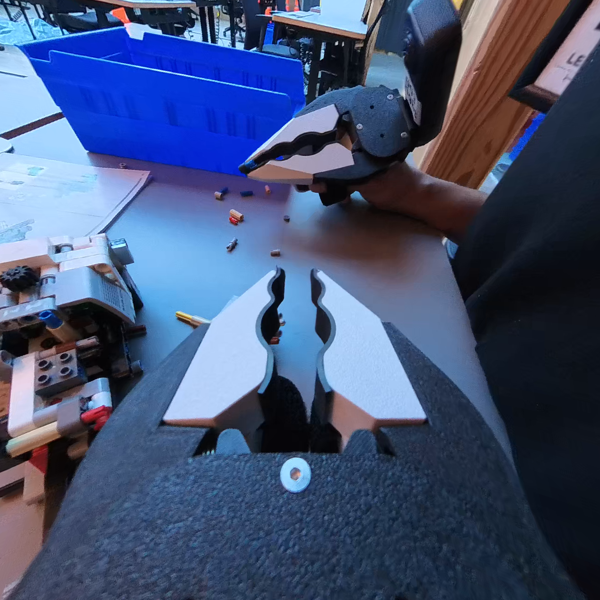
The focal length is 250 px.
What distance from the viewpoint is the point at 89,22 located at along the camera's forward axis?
7.206 feet

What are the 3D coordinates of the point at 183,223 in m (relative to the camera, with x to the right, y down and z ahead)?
(-0.126, -0.082, 0.273)

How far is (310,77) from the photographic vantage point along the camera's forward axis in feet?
7.376

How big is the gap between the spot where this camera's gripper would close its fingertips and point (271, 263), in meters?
0.105

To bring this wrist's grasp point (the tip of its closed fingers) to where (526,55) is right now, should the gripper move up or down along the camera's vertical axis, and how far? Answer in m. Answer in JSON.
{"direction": "up", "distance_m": 0.459}

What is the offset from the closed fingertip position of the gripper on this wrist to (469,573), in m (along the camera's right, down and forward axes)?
(0.026, 0.057, -0.114)

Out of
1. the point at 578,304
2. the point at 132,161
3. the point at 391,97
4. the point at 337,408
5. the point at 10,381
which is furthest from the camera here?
the point at 132,161

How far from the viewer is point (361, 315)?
0.101 meters

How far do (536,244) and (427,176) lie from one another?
0.177 meters

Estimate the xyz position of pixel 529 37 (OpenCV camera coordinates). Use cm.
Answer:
(42.8, -49.0, 47.0)

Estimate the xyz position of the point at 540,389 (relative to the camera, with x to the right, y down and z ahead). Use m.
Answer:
(0.155, 0.058, 0.162)

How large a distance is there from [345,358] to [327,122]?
246 millimetres

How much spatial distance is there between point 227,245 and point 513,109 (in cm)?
71.2

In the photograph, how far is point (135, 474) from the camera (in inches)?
2.09

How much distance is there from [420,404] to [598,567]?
17.3 cm

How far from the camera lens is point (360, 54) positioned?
254.5 cm

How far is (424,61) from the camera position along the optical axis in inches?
6.53

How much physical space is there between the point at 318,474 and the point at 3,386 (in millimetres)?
169

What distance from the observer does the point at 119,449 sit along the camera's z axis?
5.7 centimetres

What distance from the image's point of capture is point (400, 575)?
38mm

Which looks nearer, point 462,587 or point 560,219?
point 462,587

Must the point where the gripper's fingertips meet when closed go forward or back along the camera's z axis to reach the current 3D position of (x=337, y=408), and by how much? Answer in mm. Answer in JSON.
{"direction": "back", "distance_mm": 82}

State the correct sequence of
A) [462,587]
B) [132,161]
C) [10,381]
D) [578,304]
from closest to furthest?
1. [462,587]
2. [10,381]
3. [578,304]
4. [132,161]

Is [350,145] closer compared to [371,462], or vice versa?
[371,462]

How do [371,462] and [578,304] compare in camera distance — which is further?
[578,304]

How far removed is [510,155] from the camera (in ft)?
8.590

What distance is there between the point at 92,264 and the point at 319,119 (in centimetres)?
22.6
